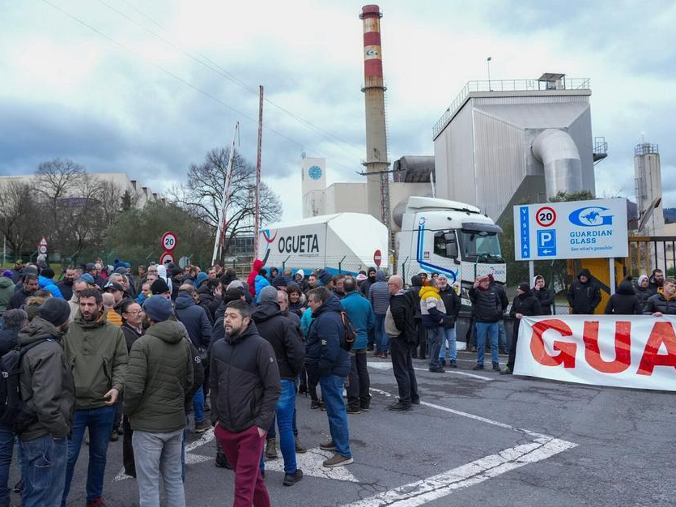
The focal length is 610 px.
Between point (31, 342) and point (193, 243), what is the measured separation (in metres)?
34.9

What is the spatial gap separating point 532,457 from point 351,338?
7.33 feet

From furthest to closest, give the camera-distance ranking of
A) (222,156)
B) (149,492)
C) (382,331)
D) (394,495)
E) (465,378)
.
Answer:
(222,156), (382,331), (465,378), (394,495), (149,492)

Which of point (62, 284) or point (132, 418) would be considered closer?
point (132, 418)

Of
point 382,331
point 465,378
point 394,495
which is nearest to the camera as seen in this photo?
point 394,495

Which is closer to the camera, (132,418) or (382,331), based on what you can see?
(132,418)

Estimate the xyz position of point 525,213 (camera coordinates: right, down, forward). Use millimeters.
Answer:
(4265, -910, 13955)

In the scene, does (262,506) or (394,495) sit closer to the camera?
(262,506)

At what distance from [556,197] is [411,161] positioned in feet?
87.3

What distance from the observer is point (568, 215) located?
13382 millimetres

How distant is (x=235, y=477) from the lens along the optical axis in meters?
4.36

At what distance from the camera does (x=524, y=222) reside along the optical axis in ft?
45.8

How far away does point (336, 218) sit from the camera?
2382cm

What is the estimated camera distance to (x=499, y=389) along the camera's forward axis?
381 inches

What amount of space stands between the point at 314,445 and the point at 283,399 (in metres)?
1.36

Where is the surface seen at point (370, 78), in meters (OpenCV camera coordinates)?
(2.60, -14.05, 49.20)

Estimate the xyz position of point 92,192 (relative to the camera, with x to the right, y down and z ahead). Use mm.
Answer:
(-24090, -6004, 60058)

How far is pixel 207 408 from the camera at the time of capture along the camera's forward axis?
8.49 m

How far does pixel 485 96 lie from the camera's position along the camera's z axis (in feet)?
151

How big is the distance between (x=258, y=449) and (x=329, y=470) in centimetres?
178

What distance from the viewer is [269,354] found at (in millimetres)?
4581

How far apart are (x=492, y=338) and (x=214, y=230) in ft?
122

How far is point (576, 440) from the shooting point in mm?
6949
